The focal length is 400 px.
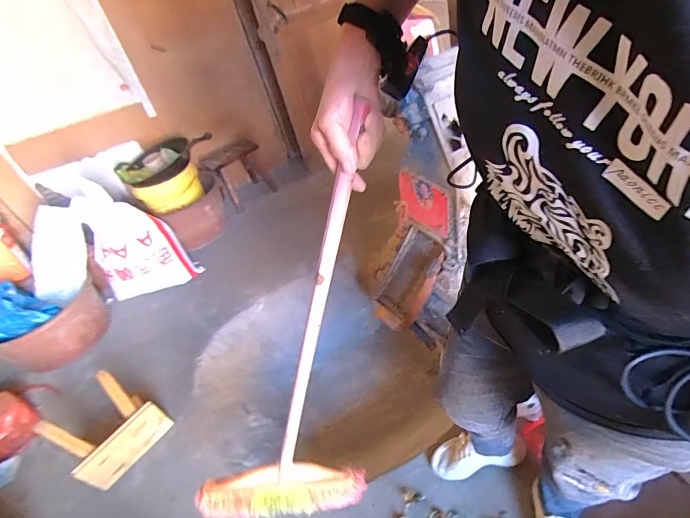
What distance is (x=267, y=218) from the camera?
2374 mm

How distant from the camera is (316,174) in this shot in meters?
2.52

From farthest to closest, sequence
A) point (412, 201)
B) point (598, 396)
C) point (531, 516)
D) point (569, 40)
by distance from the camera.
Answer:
point (412, 201) > point (531, 516) > point (598, 396) > point (569, 40)

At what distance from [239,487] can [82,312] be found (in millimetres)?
1248

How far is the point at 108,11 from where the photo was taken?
2.13 meters

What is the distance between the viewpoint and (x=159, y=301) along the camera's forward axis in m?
1.89

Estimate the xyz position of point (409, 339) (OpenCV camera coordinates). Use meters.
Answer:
(0.301, 0.370, 1.794)

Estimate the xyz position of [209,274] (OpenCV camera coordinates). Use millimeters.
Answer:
(-656, 78, 2036)

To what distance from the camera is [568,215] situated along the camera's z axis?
20.9cm

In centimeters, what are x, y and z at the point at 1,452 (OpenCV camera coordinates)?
(-109.7, 62.6, 140.8)

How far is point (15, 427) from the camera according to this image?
1.46 metres

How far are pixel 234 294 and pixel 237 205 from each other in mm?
810

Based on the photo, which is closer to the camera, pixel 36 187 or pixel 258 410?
pixel 258 410

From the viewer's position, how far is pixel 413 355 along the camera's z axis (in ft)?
5.76

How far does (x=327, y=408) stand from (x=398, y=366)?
1.141ft

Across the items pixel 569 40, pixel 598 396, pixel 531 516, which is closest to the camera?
pixel 569 40

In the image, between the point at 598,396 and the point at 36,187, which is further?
the point at 36,187

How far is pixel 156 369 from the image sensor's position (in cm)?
160.3

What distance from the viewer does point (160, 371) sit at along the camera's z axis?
1.59 meters

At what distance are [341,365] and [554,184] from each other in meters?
1.62

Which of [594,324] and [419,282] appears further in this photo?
[419,282]

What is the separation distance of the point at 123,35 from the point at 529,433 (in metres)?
2.58

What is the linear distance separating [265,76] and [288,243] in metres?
1.18
